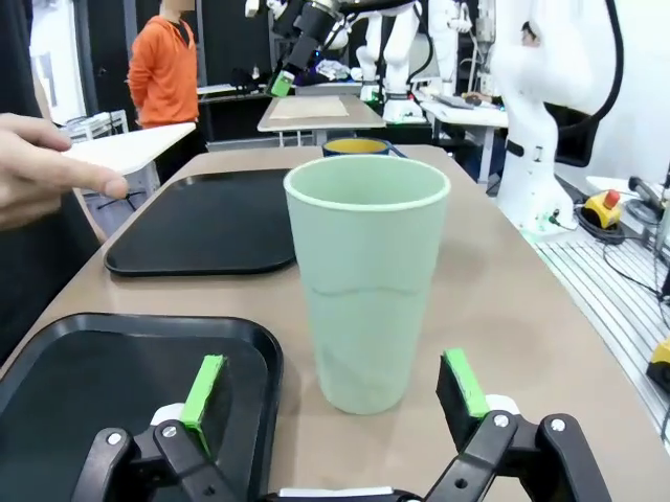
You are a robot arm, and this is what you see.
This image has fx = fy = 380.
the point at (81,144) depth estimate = 125.6 centimetres
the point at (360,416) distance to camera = 24.8 centimetres
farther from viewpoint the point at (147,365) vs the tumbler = The point at (147,365)
